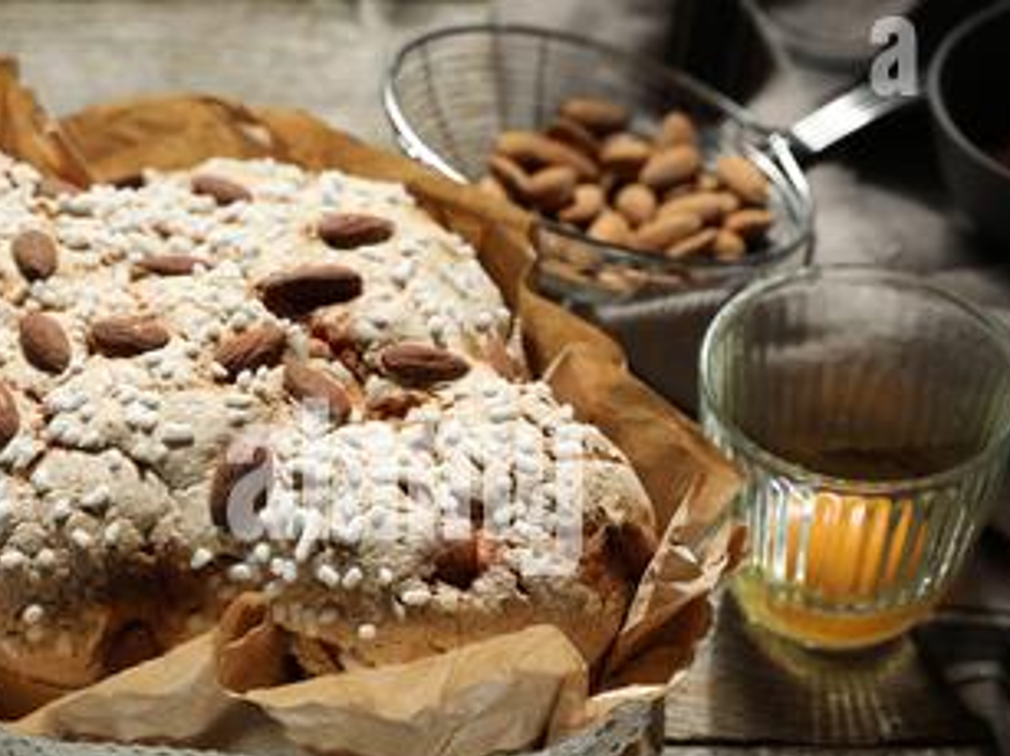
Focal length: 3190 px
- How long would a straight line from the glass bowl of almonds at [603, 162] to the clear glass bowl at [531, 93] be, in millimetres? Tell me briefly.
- That's roughly 46 mm.
